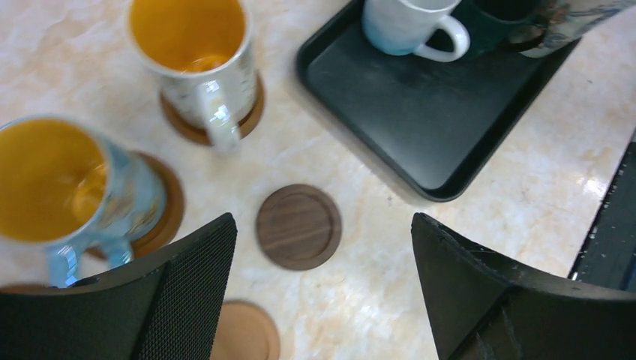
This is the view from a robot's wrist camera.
Prompt: Looking through the camera, which side of the white cup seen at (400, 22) does the beige mug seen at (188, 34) not sit on, right or left?
Response: Right

Prompt: Would moving the white cup leftward in the camera view bring it horizontally closer to the beige mug?
Response: Yes

Prompt: Does the black tray seen at (431, 112) come before or after the image centre in a right-to-left scan?
Response: Before

Prompt: Would turning the camera left reduce the error in centring the black tray seen at (431, 112)?
Response: No

